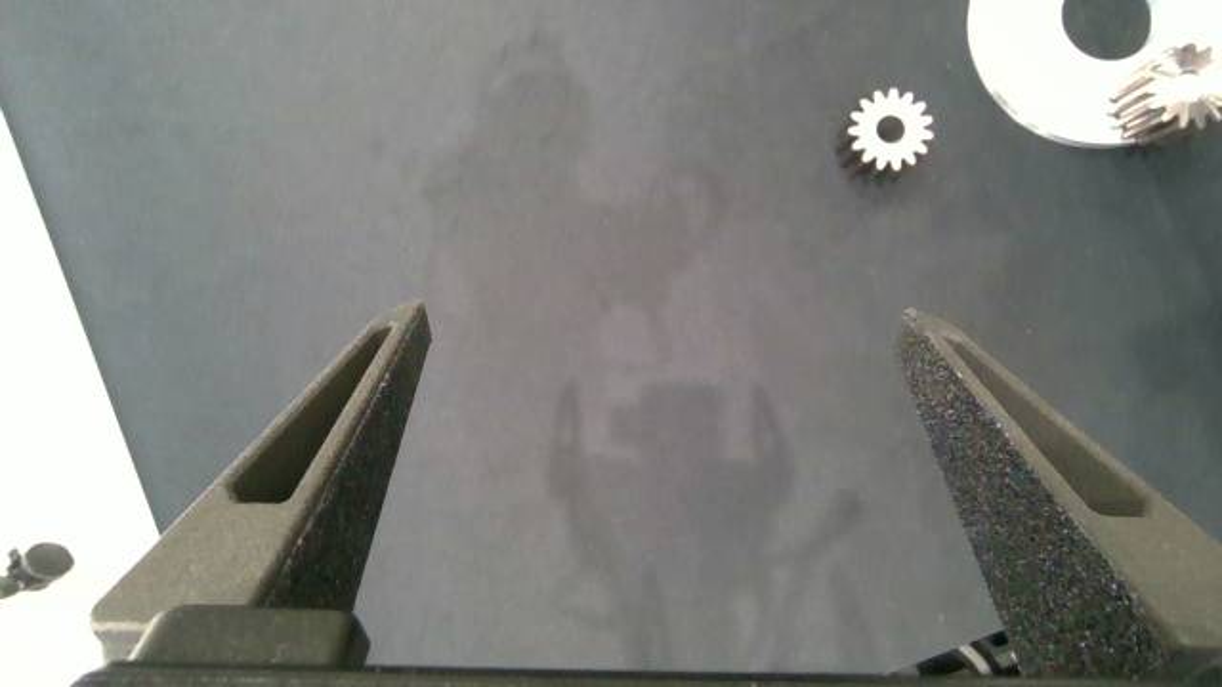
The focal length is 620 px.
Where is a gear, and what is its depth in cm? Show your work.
Pixel: (884, 136)
Opposite edges: (844, 130), (930, 130)
Size in the image = 930 − 844 = 86 px
True size ≈ 4.3 cm
Distance from the camera = focal length × true size / size in the image = 620 × 4.3 / 86 = 31.0 cm
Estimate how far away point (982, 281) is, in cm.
33.8
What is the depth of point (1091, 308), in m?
0.334
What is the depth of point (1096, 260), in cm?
33.4
